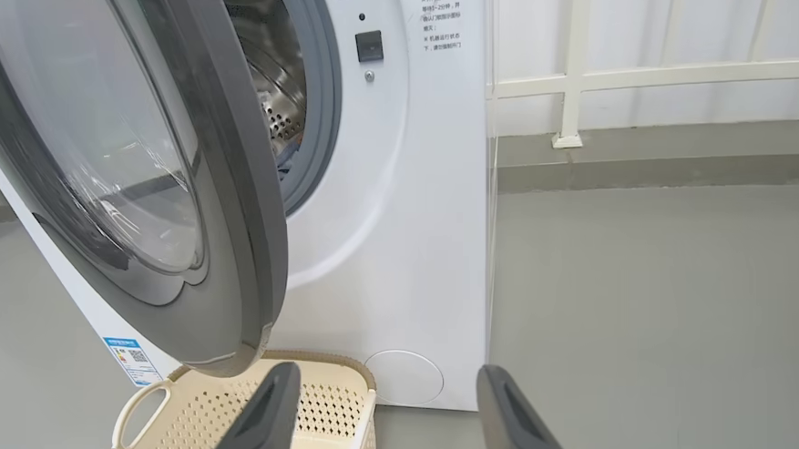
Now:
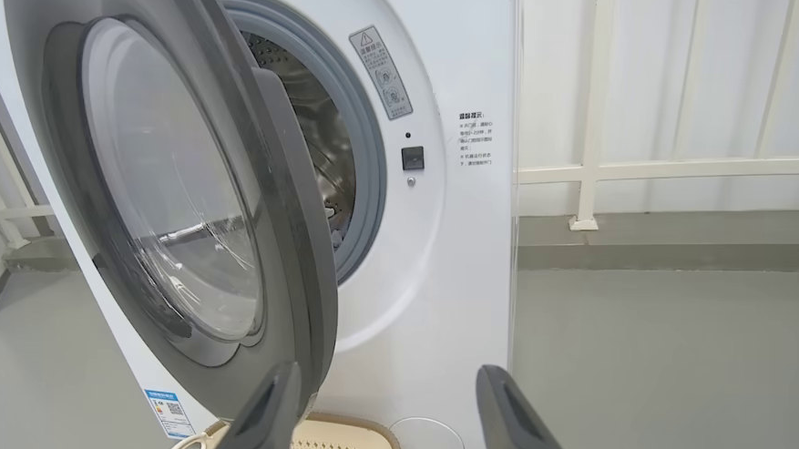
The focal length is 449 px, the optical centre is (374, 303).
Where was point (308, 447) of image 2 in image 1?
hidden
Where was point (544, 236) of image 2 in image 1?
[525, 156]
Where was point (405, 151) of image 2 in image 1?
[360, 38]
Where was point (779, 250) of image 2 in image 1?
[769, 161]
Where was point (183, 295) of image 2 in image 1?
[118, 222]
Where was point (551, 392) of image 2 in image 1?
[533, 317]
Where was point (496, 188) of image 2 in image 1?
[467, 78]
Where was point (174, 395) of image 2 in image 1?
[135, 342]
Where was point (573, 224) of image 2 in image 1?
[556, 141]
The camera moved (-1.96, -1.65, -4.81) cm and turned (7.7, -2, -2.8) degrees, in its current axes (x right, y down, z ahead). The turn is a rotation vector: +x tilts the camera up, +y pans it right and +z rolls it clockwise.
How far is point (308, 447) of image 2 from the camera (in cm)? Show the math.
Match in image 1: hidden, so can't triangulate
Estimated depth ≈ 60.4 cm
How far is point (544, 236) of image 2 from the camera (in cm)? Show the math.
Match in image 1: (525, 156)
Lens distortion: small
Corrected for the turn = (525, 156) rotated by (-7.7, 2, 2.8) degrees = (543, 227)
Parallax in y = 227 - 236 = -9 px, too small to triangulate
Estimated depth ≈ 115.0 cm
